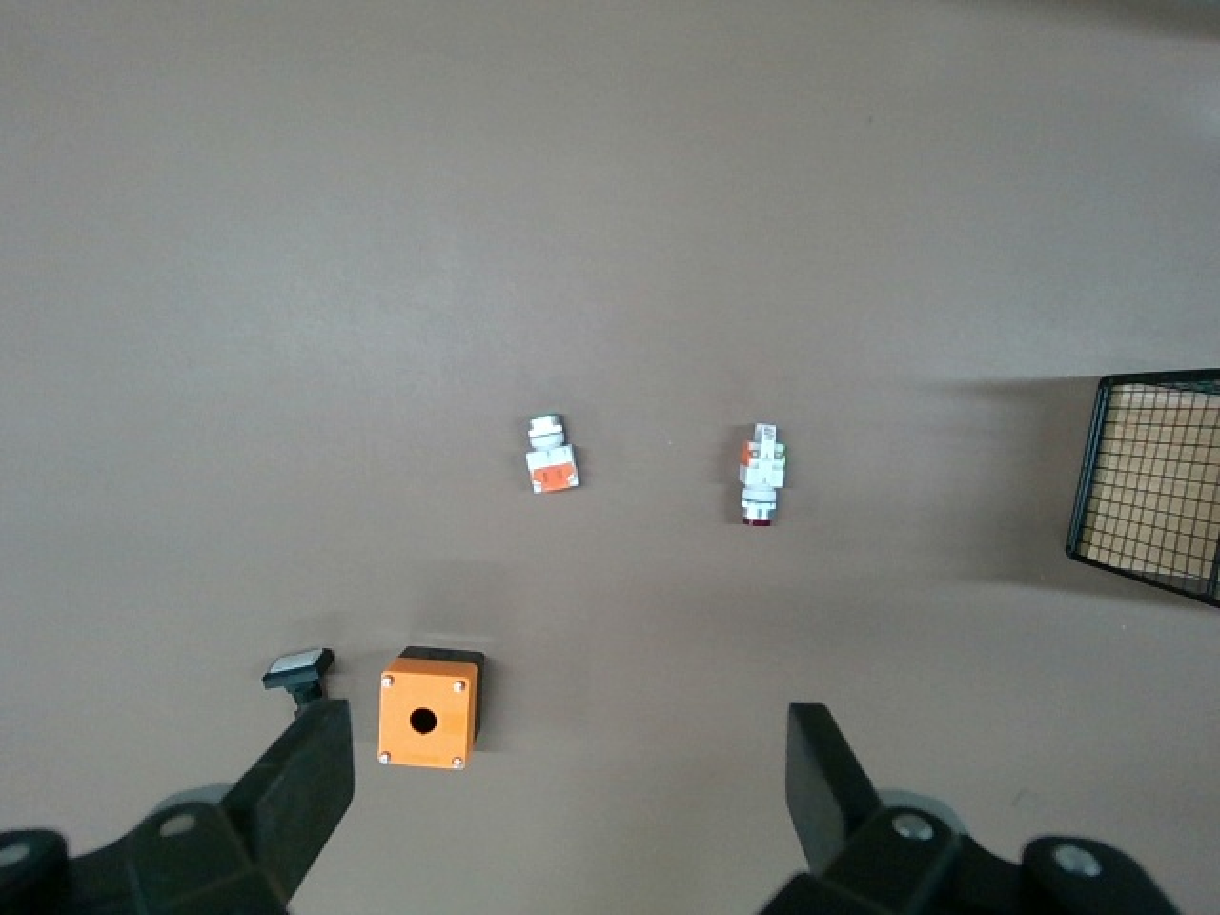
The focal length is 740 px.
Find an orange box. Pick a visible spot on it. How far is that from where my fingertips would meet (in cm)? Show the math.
Where the fingertips would meet: at (569, 744), depth ≈ 16.4 cm
Orange box: at (429, 685), depth ≈ 59.1 cm
Forward = object depth - fingertip depth = 59.1 - 16.4 = 42.7 cm
Right of the fingertips ≈ -13.9 cm
Down from the fingertips ≈ 11.4 cm
Straight-line distance = √(forward² + right² + down²) = √(42.7² + (-13.9)² + 11.4²) = 46.3 cm
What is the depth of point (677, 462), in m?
0.63
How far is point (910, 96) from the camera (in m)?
0.60
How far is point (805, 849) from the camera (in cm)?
13.5
